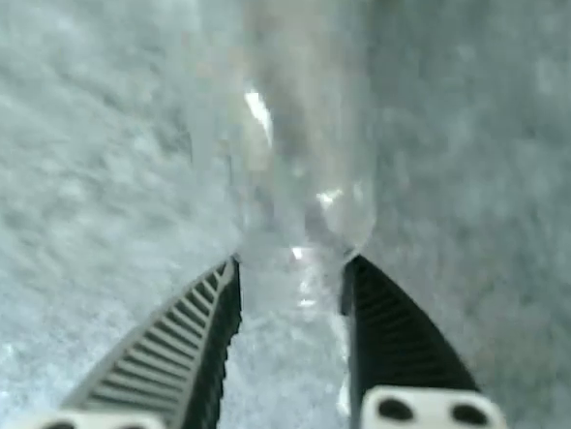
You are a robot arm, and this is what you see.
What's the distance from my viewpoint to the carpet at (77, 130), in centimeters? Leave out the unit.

13.9

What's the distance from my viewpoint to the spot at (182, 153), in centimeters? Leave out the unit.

13.9

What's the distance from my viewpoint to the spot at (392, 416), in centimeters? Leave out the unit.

8.1

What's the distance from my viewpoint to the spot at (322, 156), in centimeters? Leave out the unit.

14.0

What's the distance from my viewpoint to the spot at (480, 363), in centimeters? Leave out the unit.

15.3

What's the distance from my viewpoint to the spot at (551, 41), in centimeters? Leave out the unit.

12.3

